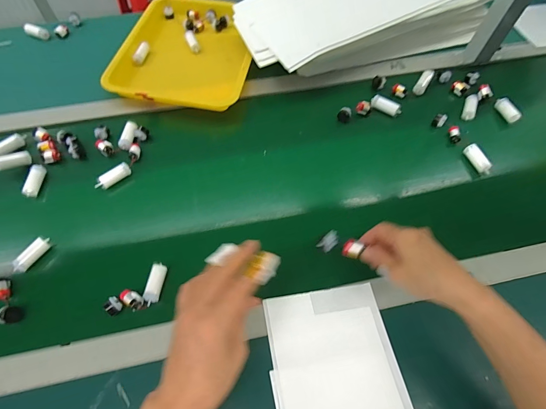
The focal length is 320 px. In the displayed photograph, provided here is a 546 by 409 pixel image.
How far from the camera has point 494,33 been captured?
2.199ft

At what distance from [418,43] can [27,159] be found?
810 mm

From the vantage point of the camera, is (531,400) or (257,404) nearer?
(531,400)

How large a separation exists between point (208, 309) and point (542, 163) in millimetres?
664

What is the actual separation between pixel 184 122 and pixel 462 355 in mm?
577

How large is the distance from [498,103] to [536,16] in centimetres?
56.7

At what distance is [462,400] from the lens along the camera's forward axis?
1.221 ft

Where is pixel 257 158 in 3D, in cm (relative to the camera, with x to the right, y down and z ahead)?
(-2.9, -7.9, 56.6)

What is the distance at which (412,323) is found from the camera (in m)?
0.421

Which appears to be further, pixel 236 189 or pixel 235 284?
pixel 236 189

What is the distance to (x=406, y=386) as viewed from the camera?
1.220 ft

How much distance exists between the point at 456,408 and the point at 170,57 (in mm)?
762

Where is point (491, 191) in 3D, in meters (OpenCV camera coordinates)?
(0.458, -0.023, 0.703)

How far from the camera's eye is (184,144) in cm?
58.2

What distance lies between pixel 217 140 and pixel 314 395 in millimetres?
433

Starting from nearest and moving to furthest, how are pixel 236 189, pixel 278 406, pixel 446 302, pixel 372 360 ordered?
1. pixel 446 302
2. pixel 278 406
3. pixel 372 360
4. pixel 236 189

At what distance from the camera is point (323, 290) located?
0.437 m

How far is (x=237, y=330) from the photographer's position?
27.4 cm

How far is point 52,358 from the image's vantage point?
37.8 centimetres

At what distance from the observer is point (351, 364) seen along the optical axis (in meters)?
0.387

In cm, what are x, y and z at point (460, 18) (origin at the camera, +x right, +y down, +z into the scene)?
(39.2, -38.9, 73.0)

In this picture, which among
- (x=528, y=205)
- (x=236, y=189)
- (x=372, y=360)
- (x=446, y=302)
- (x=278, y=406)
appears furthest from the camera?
(x=528, y=205)

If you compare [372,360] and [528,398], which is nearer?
[528,398]
